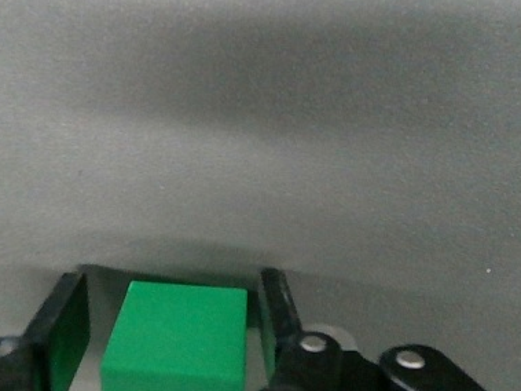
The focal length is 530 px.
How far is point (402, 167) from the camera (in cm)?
13.7
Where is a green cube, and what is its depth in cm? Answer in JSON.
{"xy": [176, 350], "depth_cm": 13.0}
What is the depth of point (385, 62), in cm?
13.0
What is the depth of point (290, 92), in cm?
13.4
